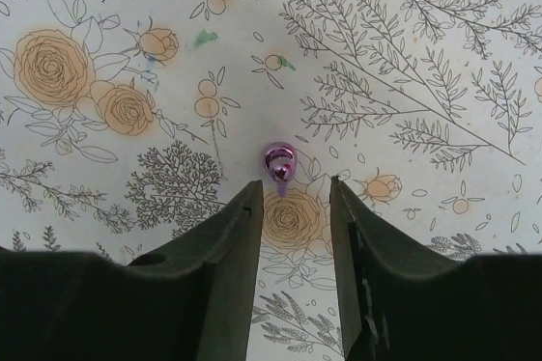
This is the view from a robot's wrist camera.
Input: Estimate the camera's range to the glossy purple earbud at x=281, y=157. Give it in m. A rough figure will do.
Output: 0.20 metres.
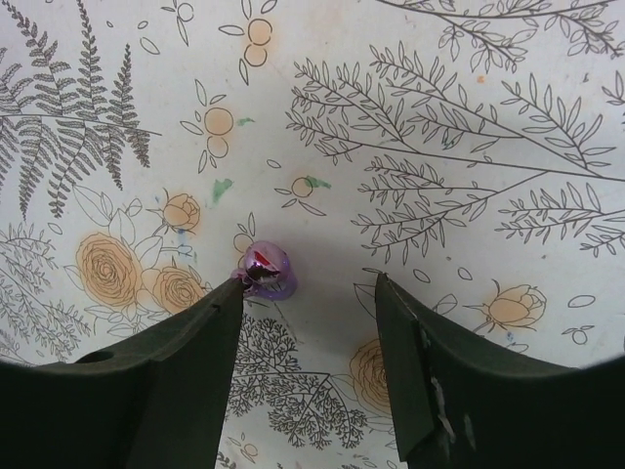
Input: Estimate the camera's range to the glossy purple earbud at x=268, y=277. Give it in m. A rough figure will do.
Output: 0.16 metres.
